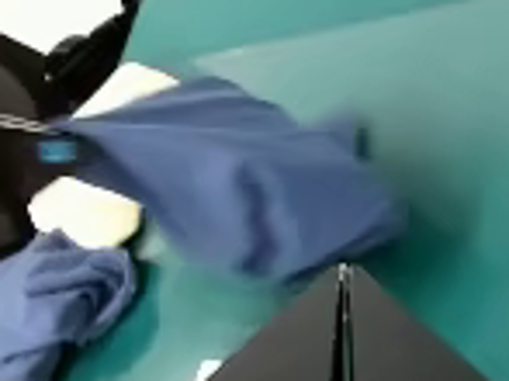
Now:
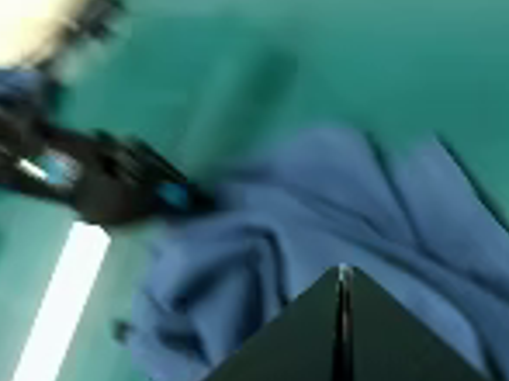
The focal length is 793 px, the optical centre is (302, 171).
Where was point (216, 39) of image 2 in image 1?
hidden
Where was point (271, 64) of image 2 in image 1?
hidden
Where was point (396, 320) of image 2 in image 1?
on the gripper
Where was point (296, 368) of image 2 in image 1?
on the gripper
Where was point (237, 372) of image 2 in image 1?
on the gripper
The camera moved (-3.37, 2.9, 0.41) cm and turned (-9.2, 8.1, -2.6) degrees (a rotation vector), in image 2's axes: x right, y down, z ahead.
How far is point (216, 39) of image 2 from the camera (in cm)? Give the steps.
In image 1: hidden, so can't triangulate
Estimated depth ≈ 72.1 cm
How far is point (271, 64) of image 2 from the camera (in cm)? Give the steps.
In image 1: hidden, so can't triangulate
Estimated depth ≈ 67.3 cm
